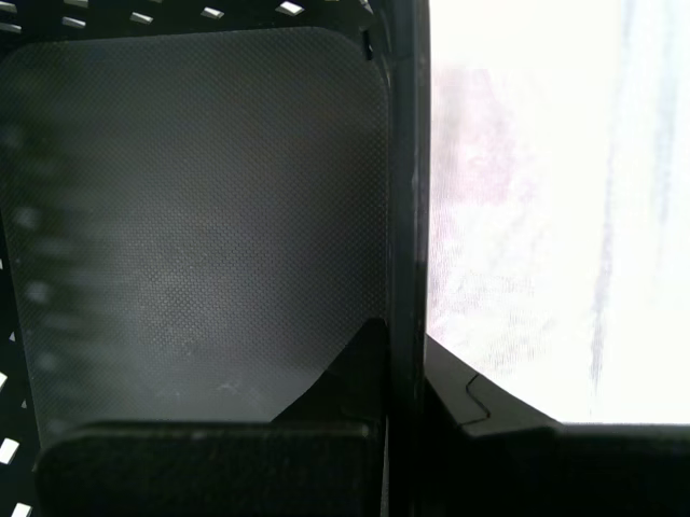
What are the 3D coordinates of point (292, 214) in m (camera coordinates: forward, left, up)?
(0.139, 0.019, 0.016)

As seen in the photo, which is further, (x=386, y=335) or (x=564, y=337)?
(x=564, y=337)

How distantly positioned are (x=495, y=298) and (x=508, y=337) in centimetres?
2.3

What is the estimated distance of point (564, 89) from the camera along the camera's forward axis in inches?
9.33

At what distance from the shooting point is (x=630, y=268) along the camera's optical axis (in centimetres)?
23.1

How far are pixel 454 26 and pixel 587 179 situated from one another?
11.7cm

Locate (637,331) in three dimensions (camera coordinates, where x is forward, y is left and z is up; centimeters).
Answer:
(22.9, -15.8, -3.8)

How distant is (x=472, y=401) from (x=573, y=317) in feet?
0.657

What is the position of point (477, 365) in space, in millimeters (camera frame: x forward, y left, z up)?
(237, -71, -59)

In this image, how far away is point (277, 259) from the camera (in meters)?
0.141

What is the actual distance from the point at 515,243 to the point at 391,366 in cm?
18.6

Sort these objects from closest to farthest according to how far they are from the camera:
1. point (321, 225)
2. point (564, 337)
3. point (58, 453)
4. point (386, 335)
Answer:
point (58, 453), point (386, 335), point (321, 225), point (564, 337)

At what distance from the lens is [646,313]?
0.229 m

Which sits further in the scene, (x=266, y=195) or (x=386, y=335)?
(x=266, y=195)

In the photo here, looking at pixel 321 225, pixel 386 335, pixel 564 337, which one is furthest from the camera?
pixel 564 337

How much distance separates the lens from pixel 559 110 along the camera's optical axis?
237mm

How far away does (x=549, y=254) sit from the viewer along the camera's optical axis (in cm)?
23.6

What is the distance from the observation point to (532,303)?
0.236m

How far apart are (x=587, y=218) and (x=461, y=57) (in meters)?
0.117

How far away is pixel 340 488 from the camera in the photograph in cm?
3.6

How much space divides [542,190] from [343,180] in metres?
0.152

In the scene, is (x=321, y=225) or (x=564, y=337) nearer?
(x=321, y=225)

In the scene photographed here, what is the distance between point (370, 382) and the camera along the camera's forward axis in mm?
69
